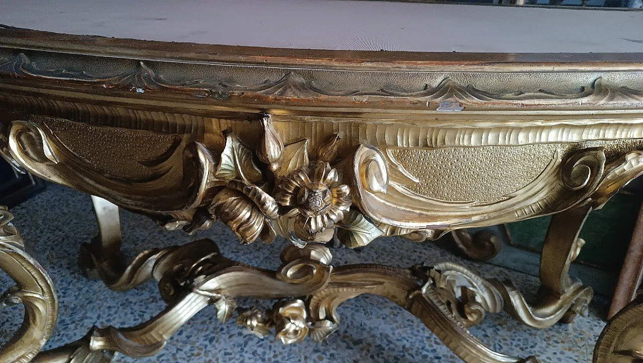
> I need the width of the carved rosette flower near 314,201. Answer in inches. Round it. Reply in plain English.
The carved rosette flower near 314,201 has a width of 4 in.
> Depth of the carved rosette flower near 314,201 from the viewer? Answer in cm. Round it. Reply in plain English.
From where the picture was taken, the carved rosette flower near 314,201 is about 69 cm away.
